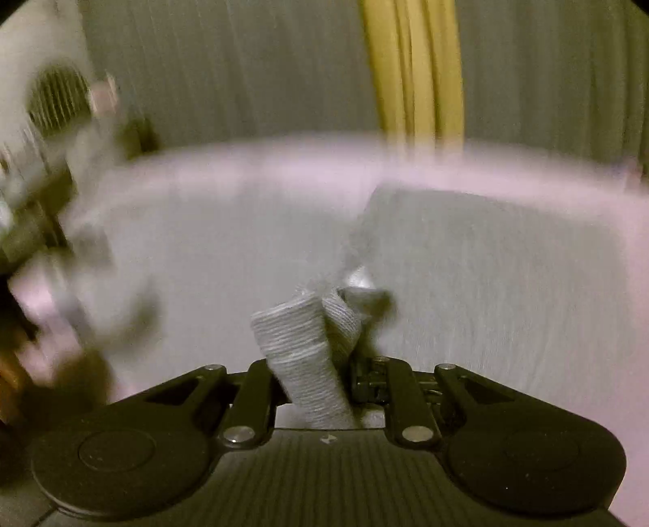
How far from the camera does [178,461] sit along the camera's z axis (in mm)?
44

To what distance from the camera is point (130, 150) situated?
1.24 meters

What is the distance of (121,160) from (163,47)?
62.2 cm

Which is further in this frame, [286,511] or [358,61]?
[358,61]

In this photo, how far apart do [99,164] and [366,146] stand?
4.282ft

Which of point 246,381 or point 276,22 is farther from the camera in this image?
point 276,22

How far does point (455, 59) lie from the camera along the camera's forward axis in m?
0.72

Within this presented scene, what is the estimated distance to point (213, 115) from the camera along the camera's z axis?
3.833ft

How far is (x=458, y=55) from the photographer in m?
0.71

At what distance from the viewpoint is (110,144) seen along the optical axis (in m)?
1.10

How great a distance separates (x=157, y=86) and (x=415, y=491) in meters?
1.74

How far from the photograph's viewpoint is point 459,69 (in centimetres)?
74.5

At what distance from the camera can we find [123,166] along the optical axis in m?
1.21

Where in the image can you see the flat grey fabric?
(486,276)

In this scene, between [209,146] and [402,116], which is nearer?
[402,116]

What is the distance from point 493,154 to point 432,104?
0.955 ft

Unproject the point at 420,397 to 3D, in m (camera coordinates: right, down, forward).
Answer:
(0.024, 0.031, 0.072)

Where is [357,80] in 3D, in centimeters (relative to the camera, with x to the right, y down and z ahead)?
(9.5, -68.7, 87.7)
